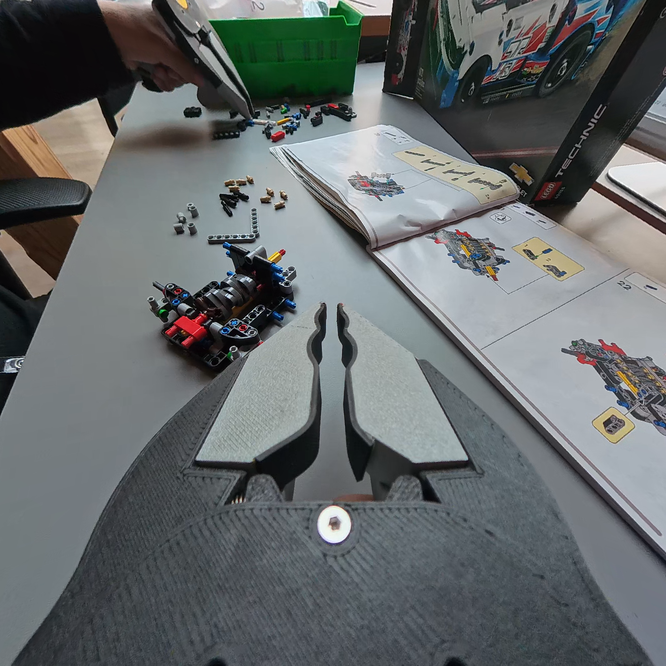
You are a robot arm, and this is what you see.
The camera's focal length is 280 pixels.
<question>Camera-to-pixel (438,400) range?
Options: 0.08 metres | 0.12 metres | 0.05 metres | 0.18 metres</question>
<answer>0.08 metres</answer>
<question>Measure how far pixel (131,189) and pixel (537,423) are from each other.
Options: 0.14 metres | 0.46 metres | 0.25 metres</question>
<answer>0.46 metres</answer>
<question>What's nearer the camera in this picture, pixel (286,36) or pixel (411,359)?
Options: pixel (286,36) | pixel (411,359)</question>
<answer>pixel (411,359)</answer>
